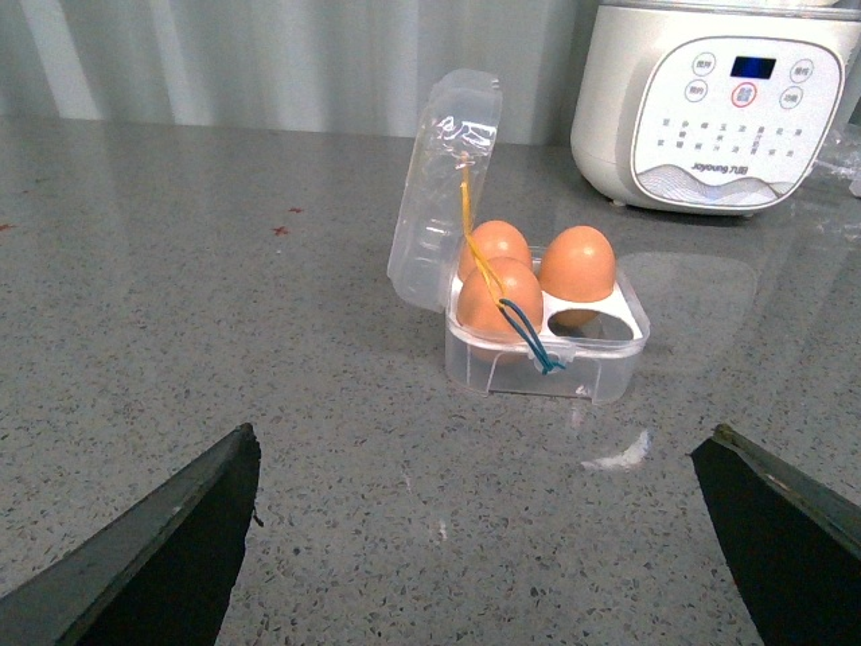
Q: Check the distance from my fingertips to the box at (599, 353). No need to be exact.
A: 16 centimetres
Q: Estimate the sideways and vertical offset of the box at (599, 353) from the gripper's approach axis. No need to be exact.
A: right: 7 centimetres / down: 6 centimetres
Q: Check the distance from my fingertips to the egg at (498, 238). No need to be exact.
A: 20 centimetres
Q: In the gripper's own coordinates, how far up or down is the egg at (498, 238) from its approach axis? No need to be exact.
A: down: 3 centimetres
